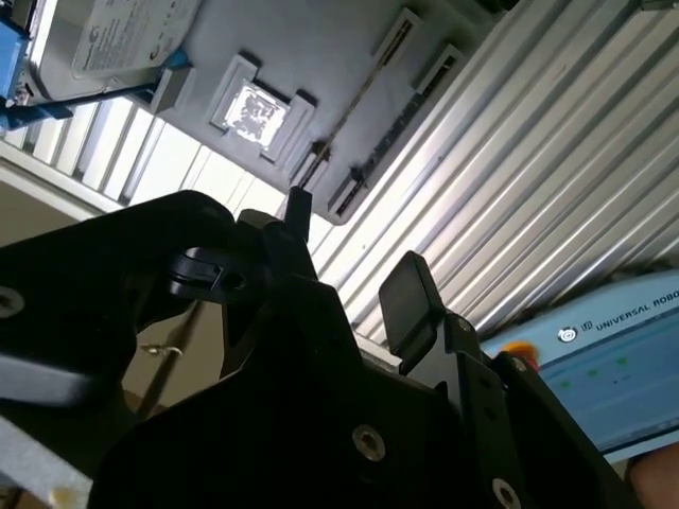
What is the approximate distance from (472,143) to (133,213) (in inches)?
11.39

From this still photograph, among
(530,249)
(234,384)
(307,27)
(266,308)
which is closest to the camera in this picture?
(234,384)

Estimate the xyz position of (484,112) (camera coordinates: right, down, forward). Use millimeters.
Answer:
(110, -107, 315)

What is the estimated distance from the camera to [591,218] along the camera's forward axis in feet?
1.168

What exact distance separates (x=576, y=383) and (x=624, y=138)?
0.232 metres

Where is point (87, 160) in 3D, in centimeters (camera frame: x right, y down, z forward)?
(-20.3, -7.5, 33.7)

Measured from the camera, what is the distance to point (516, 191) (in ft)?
1.131

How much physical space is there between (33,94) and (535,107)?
1.023ft

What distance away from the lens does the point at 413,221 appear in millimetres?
359

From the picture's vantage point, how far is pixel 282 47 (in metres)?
0.288

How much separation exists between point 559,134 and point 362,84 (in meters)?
0.158

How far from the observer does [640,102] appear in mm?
310

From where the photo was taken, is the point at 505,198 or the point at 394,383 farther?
the point at 505,198

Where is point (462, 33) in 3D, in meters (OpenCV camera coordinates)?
(0.084, -0.150, 0.282)

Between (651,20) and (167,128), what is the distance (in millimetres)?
355

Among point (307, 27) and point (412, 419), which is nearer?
point (412, 419)

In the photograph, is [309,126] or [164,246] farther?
[309,126]

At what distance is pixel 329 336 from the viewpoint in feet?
0.268

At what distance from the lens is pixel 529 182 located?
341mm

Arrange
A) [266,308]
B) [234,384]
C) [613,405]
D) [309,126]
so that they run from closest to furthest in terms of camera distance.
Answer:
[234,384] < [266,308] < [309,126] < [613,405]

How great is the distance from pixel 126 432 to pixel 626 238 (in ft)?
1.365

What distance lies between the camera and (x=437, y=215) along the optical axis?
1.171 feet

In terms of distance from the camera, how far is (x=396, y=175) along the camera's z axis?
0.340 m
